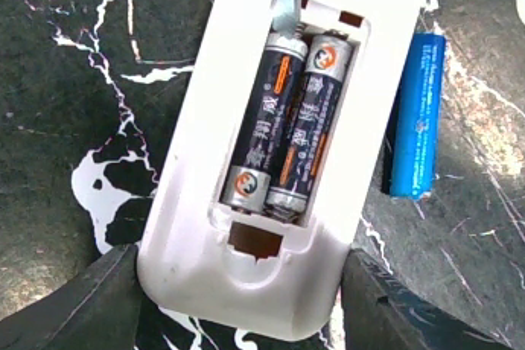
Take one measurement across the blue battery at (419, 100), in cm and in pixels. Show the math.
Physical span ≈ 4.2 cm
Endpoints: (409, 198), (427, 33)
Apparent span = √((427 − 409)² + (198 − 33)²) = 166 px
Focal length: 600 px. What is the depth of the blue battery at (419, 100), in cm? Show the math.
Distance = focal length × physical span / apparent span = 600 × 4.2 / 166 = 15.2 cm
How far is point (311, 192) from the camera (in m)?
0.142
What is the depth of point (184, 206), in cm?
13.8
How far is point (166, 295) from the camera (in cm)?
13.9
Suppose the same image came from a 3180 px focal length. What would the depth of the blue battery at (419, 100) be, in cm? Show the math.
Distance = focal length × physical span / apparent span = 3180 × 4.2 / 166 = 80.5 cm
